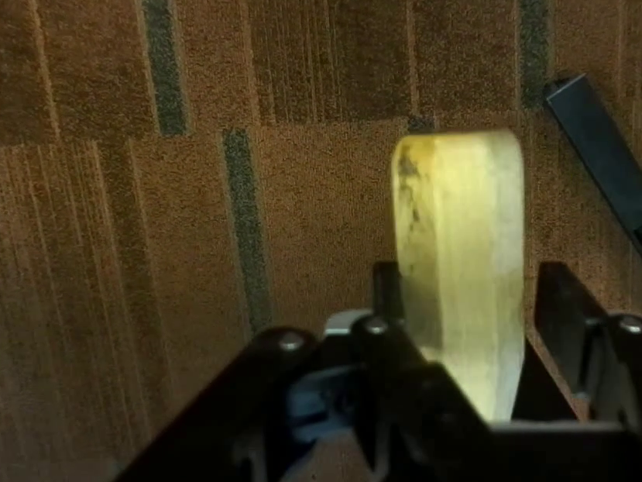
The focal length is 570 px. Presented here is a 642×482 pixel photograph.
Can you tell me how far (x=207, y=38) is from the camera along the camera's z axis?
95.9 cm

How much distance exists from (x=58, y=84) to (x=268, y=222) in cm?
42.3

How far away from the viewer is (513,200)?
145 mm

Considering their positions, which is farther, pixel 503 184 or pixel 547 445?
pixel 503 184

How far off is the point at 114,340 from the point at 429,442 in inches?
43.97

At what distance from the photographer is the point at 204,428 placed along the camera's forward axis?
95 mm

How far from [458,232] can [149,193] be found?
3.147 ft

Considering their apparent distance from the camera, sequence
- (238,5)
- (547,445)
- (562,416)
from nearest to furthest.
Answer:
(547,445) < (562,416) < (238,5)

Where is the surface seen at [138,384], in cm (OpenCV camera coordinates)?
(-35.0, 27.7, 113.0)

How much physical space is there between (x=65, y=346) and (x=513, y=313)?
112.6 cm

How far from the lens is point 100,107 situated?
100.7 cm

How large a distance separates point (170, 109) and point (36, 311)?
1.535 ft

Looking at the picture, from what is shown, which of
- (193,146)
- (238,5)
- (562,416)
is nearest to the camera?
(562,416)

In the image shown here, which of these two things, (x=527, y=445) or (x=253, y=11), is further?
(x=253, y=11)

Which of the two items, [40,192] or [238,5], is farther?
[40,192]

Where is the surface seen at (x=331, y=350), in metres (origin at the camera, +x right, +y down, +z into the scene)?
(0.003, 0.024, 0.125)

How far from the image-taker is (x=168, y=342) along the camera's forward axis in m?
1.102

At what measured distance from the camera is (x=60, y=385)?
1146mm

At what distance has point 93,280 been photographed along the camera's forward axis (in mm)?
1087

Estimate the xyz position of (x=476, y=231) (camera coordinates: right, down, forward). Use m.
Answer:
(0.039, -0.002, 0.141)

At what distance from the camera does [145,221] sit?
1049mm

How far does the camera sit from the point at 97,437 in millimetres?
1167

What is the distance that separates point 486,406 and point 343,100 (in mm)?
856
